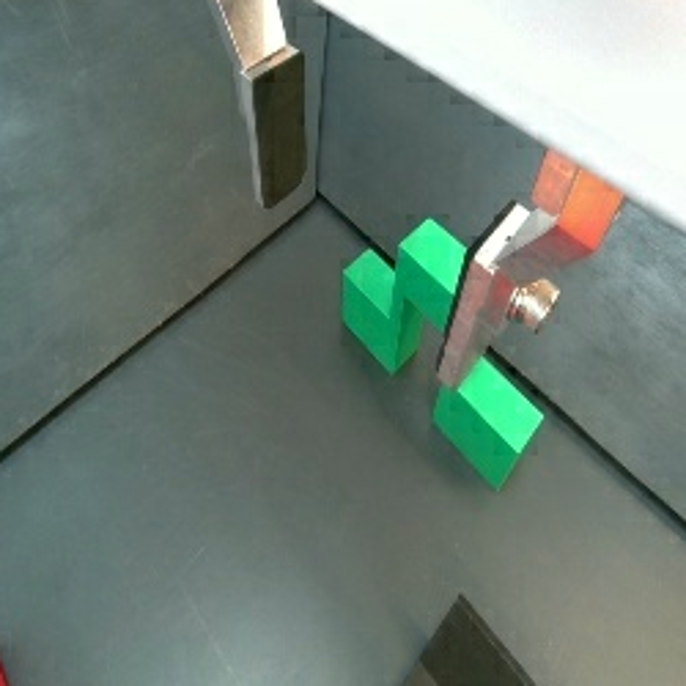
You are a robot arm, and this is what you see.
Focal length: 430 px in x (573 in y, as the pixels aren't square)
the point at (360, 286) depth from viewpoint ... 332 mm
the point at (201, 284) range from camera ... 379 mm
the point at (116, 465) depth estimate ... 308 mm
